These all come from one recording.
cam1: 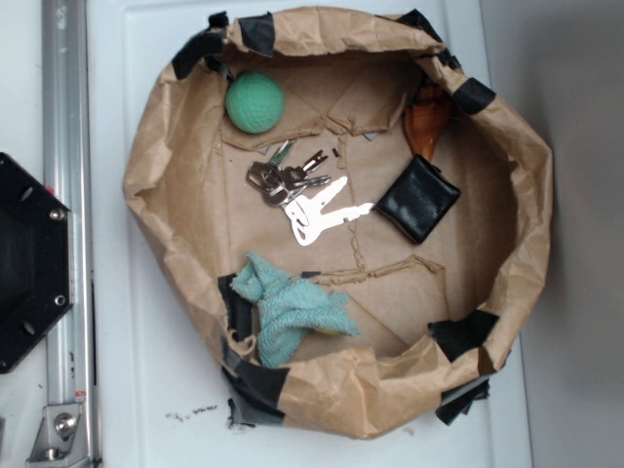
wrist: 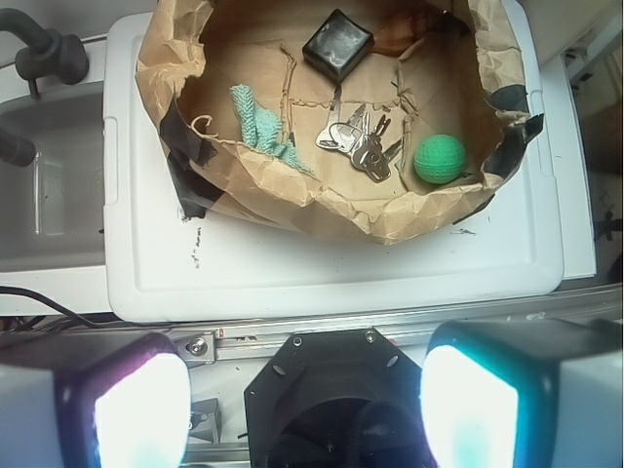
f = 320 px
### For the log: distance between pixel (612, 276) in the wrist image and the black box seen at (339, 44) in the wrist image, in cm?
roughly 33.9 cm

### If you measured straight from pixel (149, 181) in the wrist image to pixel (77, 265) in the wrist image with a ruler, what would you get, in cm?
roughly 10.5 cm

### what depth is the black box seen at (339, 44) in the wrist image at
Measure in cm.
roughly 27.2 cm

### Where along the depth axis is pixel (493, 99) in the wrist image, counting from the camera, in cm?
roughly 18.9 cm

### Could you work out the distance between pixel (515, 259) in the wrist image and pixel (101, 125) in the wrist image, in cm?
roughly 40.3 cm

